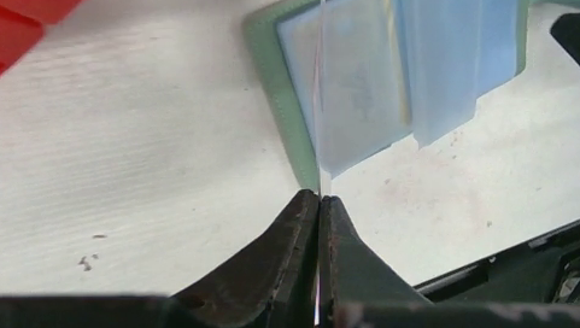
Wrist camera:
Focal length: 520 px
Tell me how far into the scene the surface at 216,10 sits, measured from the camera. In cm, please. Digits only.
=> 21.5
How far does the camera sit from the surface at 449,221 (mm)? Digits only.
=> 363
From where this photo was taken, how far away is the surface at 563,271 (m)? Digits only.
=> 0.477
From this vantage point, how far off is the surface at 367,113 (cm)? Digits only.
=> 27.3
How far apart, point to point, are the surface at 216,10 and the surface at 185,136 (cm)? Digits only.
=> 5.9
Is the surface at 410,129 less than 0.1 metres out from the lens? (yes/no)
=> No.
